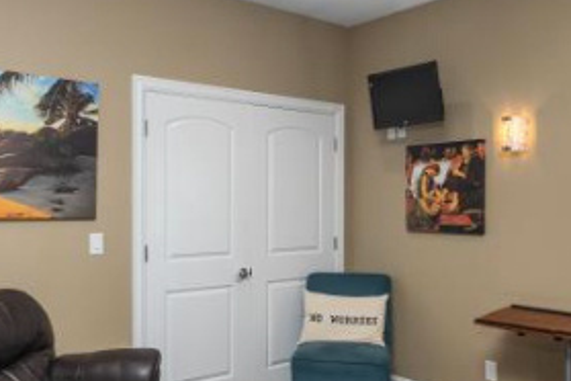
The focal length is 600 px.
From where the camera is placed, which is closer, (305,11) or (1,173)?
(1,173)

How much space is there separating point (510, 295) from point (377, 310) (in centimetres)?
82

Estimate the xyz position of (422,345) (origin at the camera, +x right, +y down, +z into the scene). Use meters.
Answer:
(0.91, 1.02, 3.86)

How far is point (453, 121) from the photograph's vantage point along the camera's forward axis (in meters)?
3.74

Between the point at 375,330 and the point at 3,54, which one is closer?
the point at 3,54

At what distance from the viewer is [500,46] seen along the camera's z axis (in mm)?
3479

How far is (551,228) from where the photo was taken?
3.19 meters

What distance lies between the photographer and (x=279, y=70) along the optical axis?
4.10 meters

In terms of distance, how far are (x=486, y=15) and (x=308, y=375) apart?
2.36m

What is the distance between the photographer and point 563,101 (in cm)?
316

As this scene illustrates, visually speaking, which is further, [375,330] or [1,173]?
[375,330]

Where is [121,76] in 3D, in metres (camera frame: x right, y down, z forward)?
(-0.91, -0.63, 3.44)

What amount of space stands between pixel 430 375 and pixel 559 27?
2.22 meters

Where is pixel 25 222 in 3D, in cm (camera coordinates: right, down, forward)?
(-132, 17, 311)

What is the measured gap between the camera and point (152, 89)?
11.6ft

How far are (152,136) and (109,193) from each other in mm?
420

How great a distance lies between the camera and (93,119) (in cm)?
332

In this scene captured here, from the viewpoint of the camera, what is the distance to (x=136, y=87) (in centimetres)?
347

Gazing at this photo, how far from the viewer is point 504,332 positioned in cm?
340

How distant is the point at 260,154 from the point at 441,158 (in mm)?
1168

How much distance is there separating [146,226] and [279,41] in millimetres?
1553
